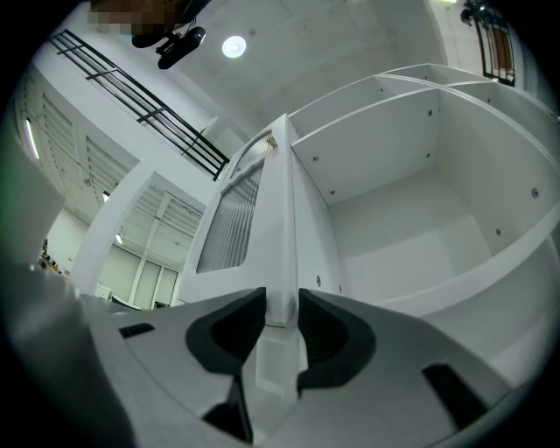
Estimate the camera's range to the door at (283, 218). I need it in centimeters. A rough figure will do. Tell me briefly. Along the camera's viewing axis, the door at (283, 218) is 15 centimeters out.
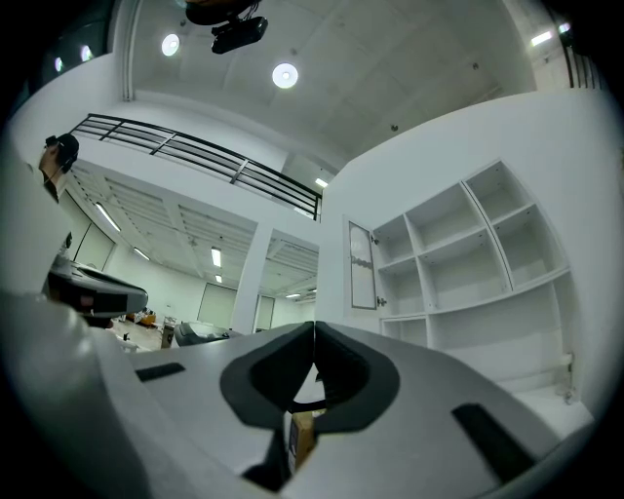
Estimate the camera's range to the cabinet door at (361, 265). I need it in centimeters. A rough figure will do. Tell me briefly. Along the camera's viewing axis, the cabinet door at (361, 265) is 89 centimeters out.
